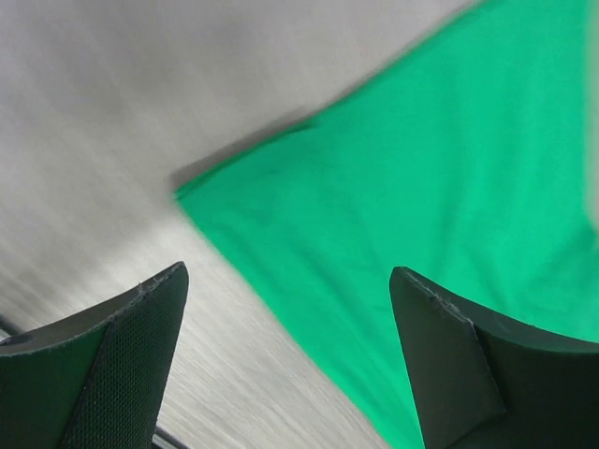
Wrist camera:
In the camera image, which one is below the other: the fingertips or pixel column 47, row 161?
the fingertips
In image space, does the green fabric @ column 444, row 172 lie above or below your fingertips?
above
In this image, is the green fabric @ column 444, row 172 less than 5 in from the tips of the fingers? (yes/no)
no
